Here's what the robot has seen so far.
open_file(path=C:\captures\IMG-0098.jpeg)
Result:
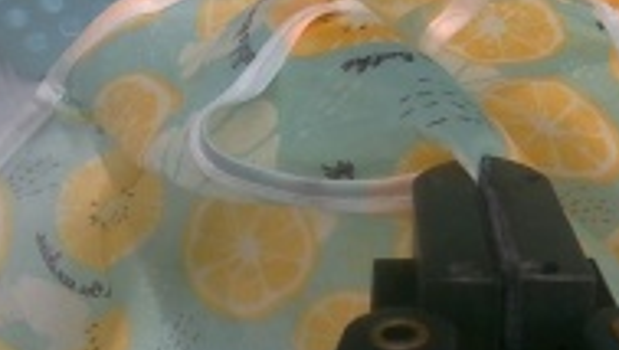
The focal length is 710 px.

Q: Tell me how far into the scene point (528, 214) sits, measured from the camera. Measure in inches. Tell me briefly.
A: About 3.7 inches.
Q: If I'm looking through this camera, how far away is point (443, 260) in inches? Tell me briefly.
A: Close to 3.4 inches.
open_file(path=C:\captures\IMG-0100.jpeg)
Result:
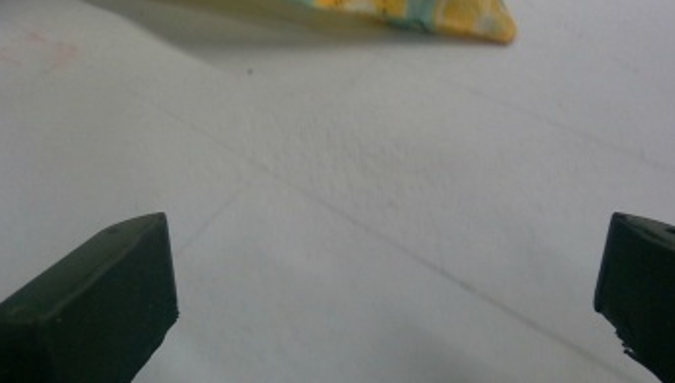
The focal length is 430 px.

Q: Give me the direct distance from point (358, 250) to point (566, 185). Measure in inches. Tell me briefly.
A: Estimated: 3.5 inches.
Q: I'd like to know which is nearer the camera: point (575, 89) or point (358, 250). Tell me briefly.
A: Point (358, 250), by the look of it.
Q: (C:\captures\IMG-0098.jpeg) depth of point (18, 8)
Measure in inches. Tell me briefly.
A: Estimated at 11.6 inches.
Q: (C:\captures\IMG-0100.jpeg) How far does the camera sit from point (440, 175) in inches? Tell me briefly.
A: 7.0 inches from the camera.
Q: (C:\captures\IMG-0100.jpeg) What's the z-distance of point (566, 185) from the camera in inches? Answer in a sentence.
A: I'd estimate 6.8 inches.
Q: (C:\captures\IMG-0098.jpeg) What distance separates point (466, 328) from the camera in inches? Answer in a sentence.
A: The depth is 3.2 inches.
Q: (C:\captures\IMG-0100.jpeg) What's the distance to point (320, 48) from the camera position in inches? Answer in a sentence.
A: I'd say 9.1 inches.
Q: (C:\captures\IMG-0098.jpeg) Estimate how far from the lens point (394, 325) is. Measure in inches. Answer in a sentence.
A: I'd estimate 2.9 inches.
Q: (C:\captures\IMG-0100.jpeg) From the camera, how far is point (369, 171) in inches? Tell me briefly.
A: 7.2 inches from the camera.
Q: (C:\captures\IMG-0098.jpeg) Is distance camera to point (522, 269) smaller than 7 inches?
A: Yes
